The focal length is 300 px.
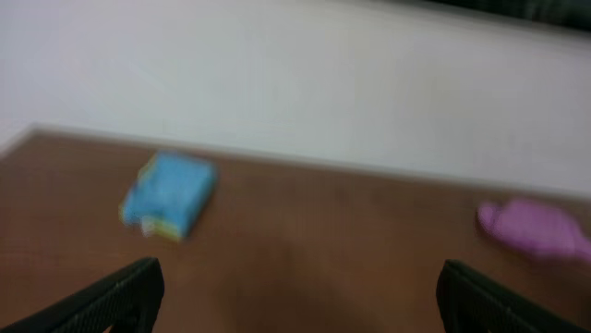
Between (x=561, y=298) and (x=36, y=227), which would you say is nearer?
(x=36, y=227)

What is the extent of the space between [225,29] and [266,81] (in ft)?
0.435

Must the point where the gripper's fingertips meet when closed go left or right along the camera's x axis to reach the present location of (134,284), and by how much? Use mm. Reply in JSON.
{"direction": "left", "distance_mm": 43}

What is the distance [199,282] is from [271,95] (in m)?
0.416

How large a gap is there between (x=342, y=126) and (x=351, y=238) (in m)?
0.277

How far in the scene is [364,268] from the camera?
538 millimetres

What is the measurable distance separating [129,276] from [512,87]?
83.3 centimetres

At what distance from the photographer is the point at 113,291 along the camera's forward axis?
0.233 feet

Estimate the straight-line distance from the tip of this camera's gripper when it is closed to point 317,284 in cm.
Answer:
43.4

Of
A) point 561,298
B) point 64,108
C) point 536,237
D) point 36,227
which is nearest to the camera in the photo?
point 36,227

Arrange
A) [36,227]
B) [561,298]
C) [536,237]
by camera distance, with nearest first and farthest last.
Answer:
1. [36,227]
2. [561,298]
3. [536,237]

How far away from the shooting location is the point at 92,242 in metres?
0.490

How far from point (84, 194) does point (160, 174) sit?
0.533 ft

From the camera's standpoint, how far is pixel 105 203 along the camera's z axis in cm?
55.4

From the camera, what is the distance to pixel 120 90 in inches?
26.41

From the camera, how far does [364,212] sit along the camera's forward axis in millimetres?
652

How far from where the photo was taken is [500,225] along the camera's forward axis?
2.143ft

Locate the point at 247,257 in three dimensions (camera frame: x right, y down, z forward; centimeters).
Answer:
(-8.8, 15.5, 51.8)

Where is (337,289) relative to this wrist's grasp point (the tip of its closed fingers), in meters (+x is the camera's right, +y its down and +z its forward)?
(0.067, 0.169, 0.401)

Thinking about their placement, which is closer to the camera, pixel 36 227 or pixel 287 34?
pixel 36 227

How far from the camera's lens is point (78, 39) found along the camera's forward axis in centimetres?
60.9

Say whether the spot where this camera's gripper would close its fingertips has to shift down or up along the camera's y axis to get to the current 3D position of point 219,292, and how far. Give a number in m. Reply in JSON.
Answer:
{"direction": "down", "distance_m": 0.158}

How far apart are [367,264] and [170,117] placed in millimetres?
546

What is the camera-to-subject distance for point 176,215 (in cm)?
49.8

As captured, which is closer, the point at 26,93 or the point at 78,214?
the point at 78,214

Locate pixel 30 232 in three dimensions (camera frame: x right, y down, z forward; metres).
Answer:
(-0.438, 0.106, 0.485)

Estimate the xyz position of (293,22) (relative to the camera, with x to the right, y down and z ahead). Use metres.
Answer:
(-0.010, -0.290, 0.598)
